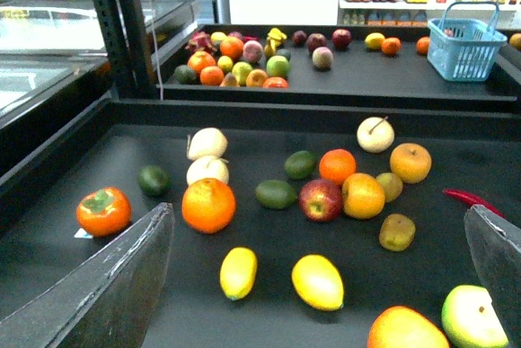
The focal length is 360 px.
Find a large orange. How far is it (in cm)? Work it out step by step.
Position in the image: (208, 202)
Edge pixels: (209, 178), (209, 233)
Apparent span = 233 - 178 = 55 px
Physical span ≈ 9.9 cm
Depth = focal length · physical span / apparent span = 360 · 9.9 / 55 = 64.8 cm
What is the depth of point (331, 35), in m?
1.95
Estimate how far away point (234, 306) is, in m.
0.55
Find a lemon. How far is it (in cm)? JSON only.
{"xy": [374, 39], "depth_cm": 177.8}
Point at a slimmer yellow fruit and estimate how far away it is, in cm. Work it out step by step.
Position in the image: (238, 270)
Edge pixels: (238, 247), (238, 298)
Apparent span = 298 - 247 = 51 px
Physical span ≈ 7.9 cm
Depth = focal length · physical span / apparent span = 360 · 7.9 / 51 = 55.8 cm
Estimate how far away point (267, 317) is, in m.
0.53
